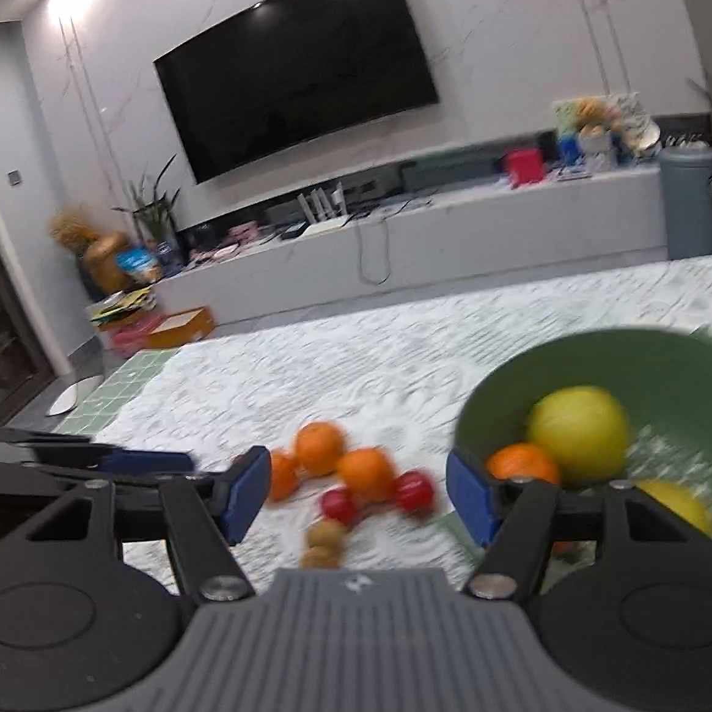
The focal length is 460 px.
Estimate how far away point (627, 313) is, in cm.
44.8
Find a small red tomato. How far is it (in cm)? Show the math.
Position in the image: (412, 489)
Endpoints: (394, 491), (434, 491)
Span in pixels = 434 - 394 = 40 px
Real span: about 2.8 cm
Distance from the camera = focal length * real span / span in pixels = 460 * 2.8 / 40 = 32.2 cm
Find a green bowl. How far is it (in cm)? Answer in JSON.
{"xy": [680, 384], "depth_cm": 25.9}
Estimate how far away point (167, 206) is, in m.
2.215
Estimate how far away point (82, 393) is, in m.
1.394
